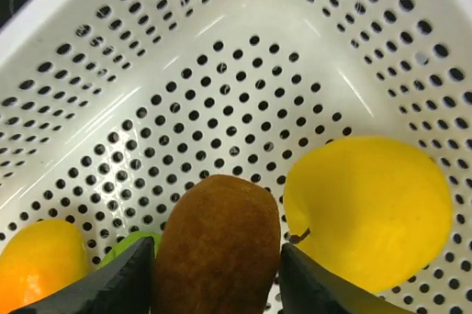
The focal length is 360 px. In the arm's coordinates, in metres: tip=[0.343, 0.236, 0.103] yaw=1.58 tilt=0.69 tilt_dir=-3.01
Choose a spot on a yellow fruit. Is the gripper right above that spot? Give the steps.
Yellow fruit: at (371, 197)
Going straight down, the gripper lands at: (214, 250)
Error right in the picture ≈ 0.069 m
Error up in the picture ≈ 0.019 m
Picture right, in the arm's axes = (cos(yaw), sin(yaw)) = (cos(1.58), sin(1.58)) = (-0.009, 1.000)
Picture up, in the arm's axes = (-sin(yaw), cos(yaw)) = (-1.000, -0.009)
Move = error right × picture right + error up × picture up = 0.069 × (-0.009, 1.000) + 0.019 × (-1.000, -0.009) = (-0.020, 0.069) m
New position = tip + move = (0.343, 0.236) + (-0.020, 0.069) = (0.323, 0.305) m
Distance to move = √((-0.020)² + 0.069²) = 0.072 m
Lined up (within 0.02 m)? 0.072 ≥ 0.02, so no
